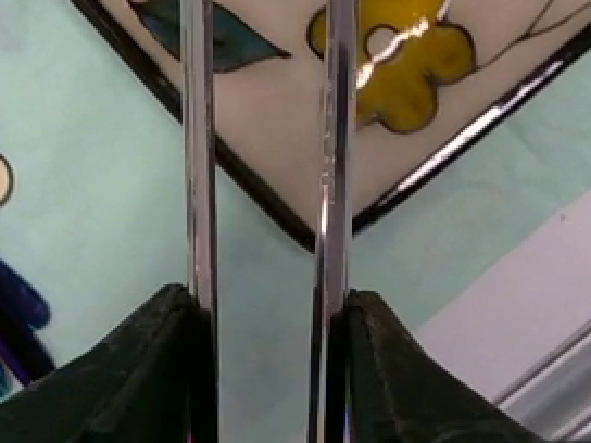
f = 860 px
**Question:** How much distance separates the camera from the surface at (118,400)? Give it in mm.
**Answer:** 98

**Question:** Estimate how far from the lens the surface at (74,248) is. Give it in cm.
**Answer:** 25.7

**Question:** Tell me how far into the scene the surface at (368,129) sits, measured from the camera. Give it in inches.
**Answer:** 9.8

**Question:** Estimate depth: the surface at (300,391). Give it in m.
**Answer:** 0.280

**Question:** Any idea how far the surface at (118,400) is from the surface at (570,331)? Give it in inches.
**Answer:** 8.9

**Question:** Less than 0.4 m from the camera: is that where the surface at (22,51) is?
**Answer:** Yes

